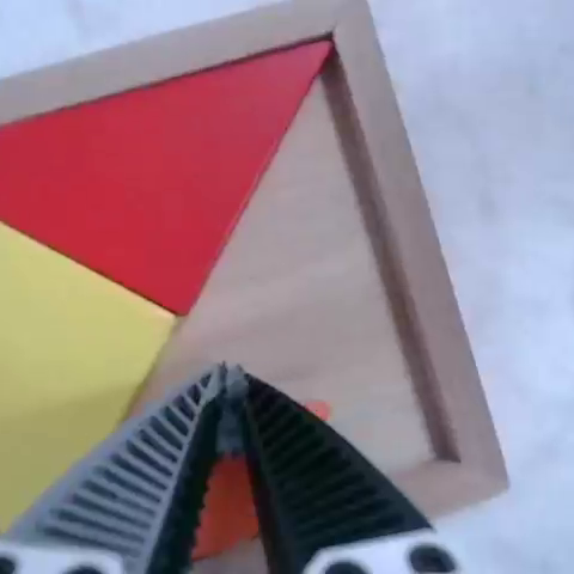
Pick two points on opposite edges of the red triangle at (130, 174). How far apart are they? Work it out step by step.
Physical size ≈ 4.6 cm
Edge pixels: (110, 96), (166, 307)
Apparent size = sqrt((166 - 110)^2 + (307 - 96)^2) = 218 px
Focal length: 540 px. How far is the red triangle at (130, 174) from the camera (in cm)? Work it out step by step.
Depth = focal length * physical size / apparent size = 540 * 4.6 / 218 = 11.4 cm
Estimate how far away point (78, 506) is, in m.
0.084
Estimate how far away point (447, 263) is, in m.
0.130
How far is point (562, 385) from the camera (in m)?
0.133
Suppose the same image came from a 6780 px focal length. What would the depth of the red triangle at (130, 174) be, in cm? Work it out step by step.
Depth = focal length * physical size / apparent size = 6780 * 4.6 / 218 = 143.1 cm
